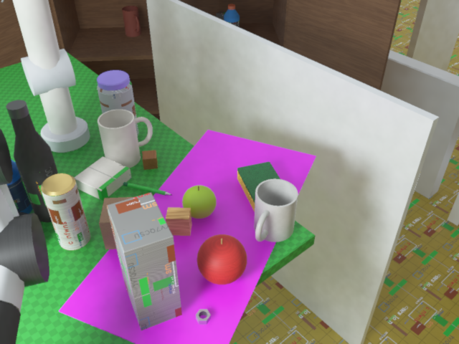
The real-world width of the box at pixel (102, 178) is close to 89 millimetres.
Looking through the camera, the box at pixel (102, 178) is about 907 millimetres away.
